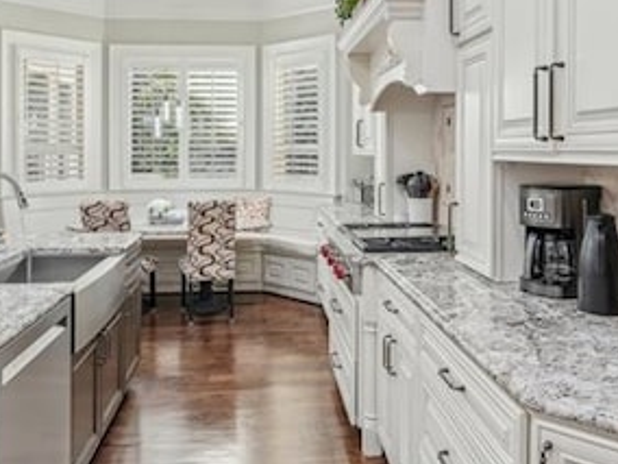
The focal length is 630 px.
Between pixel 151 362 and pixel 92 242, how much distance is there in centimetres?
132

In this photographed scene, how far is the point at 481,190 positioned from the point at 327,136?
11.4ft

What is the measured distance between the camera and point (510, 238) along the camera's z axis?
2.35 m

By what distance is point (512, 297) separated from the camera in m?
2.13

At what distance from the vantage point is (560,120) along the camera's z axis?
1875 millimetres

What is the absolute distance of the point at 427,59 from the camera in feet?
8.86

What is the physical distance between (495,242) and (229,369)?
2474 millimetres

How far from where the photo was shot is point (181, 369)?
14.2ft

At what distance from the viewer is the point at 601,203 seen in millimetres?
2232

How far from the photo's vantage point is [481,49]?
2404 millimetres

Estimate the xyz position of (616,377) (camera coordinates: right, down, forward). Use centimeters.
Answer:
(67, 31, 144)

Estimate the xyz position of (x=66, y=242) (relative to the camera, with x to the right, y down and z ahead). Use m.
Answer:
(-1.29, 0.05, 3.37)

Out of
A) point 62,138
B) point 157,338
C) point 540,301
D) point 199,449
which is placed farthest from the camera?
point 62,138

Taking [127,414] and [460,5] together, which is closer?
[460,5]

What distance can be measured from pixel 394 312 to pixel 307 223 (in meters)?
3.57

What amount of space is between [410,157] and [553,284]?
1.69 meters

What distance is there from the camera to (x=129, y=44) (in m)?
6.15

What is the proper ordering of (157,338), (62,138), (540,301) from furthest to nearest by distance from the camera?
(62,138) → (157,338) → (540,301)

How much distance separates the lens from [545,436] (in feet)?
4.45

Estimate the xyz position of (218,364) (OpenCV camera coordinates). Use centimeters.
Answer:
(-61, 88, 441)

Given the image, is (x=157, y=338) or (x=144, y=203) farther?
(x=144, y=203)

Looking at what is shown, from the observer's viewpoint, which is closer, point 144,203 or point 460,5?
point 460,5

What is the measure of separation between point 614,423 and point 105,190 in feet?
18.8
